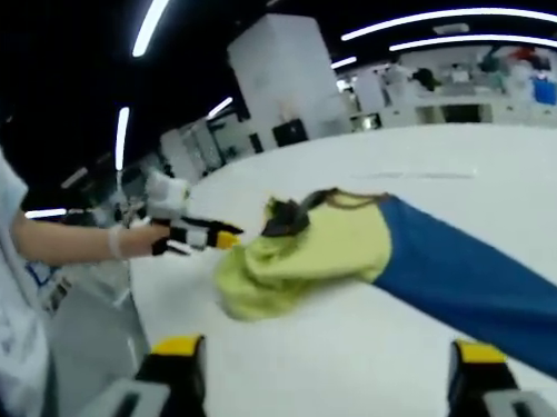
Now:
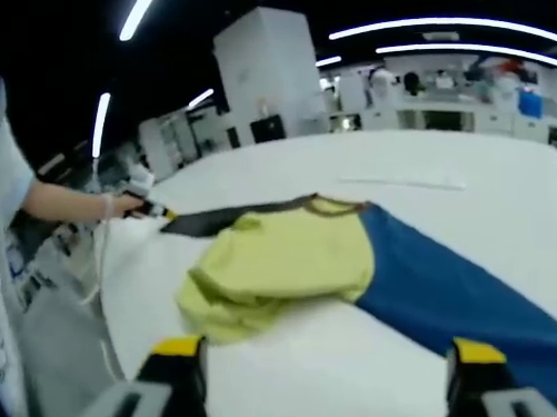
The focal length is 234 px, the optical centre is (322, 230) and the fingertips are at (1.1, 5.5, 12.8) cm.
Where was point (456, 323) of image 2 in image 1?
[469, 298]
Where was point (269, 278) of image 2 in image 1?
[294, 262]
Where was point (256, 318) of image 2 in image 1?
[282, 298]
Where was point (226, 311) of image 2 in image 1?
[255, 292]
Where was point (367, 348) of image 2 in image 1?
[384, 322]
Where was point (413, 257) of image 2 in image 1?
[427, 241]
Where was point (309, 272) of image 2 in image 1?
[331, 256]
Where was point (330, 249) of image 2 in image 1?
[350, 236]
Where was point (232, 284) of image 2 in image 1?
[261, 268]
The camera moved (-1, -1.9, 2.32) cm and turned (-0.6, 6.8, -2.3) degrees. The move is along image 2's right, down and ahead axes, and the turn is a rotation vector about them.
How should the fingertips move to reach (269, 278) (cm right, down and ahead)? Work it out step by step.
Match in image 1: (294, 262)
Lens distortion: small
Corrected for the turn = (294, 262) rotated by (0.6, -6.8, 2.3) degrees = (264, 258)
Shift in y = 258 - 278 = -20 px
Pixels from centre = 258 - 230 = 28 px
Depth = (focal length * move down - pixels from centre * move ahead) / shift = (234 * (-1.9) - 28 * 2.32) / (-20) = (-444.6 - 64.96) / (-20) = -509.56 / (-20) = 25.5 cm
Right of the camera ≈ -6.0 cm
Down from the camera ≈ 5.4 cm
From the fingertips = (right, down, depth) - fingertips = (-6.0, 5.4, 25.5) - (1.1, 5.5, 12.8) = (-7.1, -0.1, 12.7) cm
Between the fingers? no
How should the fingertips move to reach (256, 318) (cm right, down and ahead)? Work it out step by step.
Match in image 1: (282, 298)
Lens distortion: too large to triangulate
Depth ≈ 23.8 cm
Right of the camera ≈ -7.3 cm
Down from the camera ≈ 9.7 cm
From the fingertips = (right, down, depth) - fingertips = (-7.3, 9.7, 23.8) - (1.1, 5.5, 12.8) = (-8.4, 4.2, 11.0) cm
Between the fingers? no
